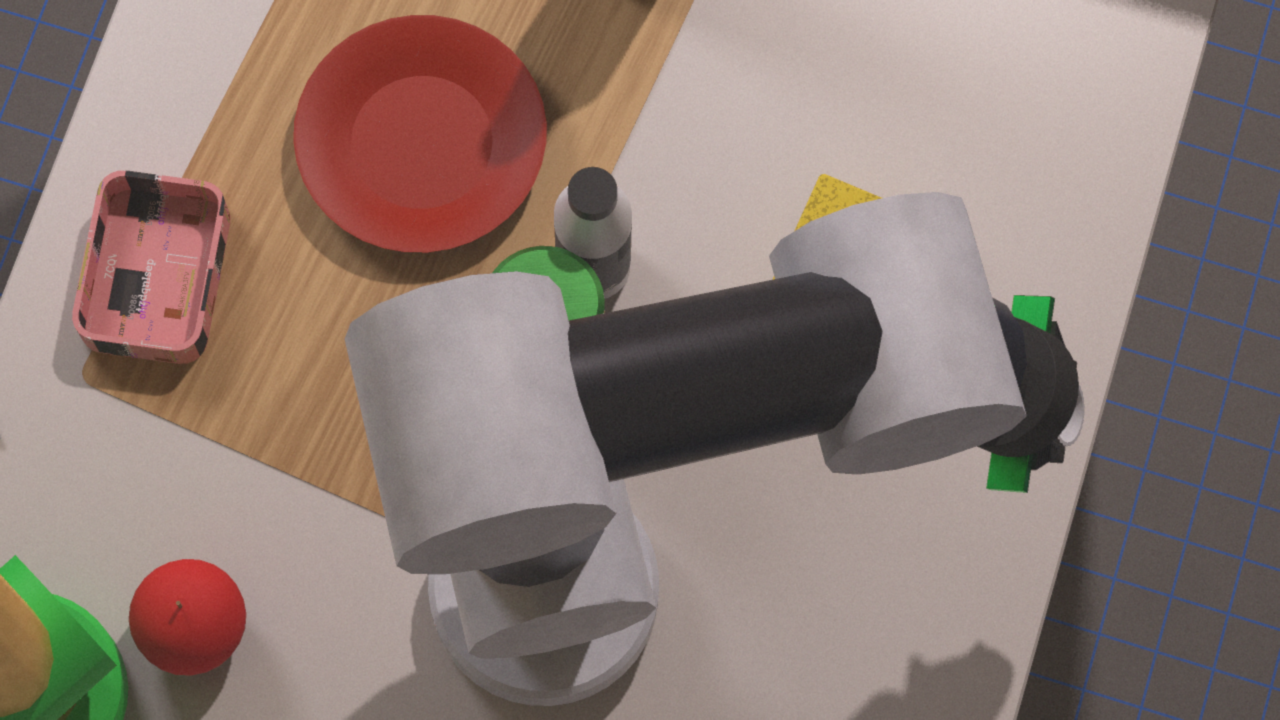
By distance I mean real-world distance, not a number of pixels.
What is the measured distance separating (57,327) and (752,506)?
45.8 centimetres

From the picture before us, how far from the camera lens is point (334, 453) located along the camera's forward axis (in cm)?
189.8

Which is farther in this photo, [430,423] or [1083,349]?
[1083,349]

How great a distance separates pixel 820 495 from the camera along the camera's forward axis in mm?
1896

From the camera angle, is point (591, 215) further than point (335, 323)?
No

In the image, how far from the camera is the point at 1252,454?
112.95 inches

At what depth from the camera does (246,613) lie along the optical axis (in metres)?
1.841

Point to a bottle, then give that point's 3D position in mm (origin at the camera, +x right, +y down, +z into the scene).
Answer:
(596, 225), at (-26, -81, 1812)

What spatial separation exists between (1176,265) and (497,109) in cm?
114.6

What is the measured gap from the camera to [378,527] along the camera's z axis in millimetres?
1887

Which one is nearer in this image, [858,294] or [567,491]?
[567,491]

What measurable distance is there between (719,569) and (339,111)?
38.8 cm

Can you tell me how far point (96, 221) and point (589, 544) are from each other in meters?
0.458

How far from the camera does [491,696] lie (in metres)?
1.858

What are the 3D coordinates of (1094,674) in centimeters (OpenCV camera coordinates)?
(42.5, 29.4, 280.8)

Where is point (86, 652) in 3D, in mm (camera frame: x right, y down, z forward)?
(-320, 169, 1737)

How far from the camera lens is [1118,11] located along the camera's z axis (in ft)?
6.528

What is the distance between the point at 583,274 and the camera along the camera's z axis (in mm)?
1818
